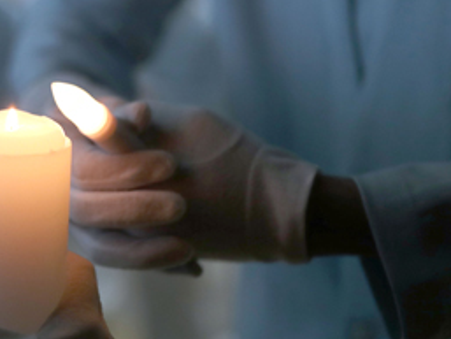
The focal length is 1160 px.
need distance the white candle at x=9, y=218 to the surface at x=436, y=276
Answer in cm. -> 36.5 centimeters
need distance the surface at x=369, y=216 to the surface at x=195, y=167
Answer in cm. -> 13.3 centimeters
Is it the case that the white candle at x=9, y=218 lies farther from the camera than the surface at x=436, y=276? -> nope
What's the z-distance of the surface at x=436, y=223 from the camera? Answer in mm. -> 861 millimeters
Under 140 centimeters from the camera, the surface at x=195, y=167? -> yep
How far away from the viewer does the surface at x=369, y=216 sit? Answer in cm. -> 85.8 centimeters
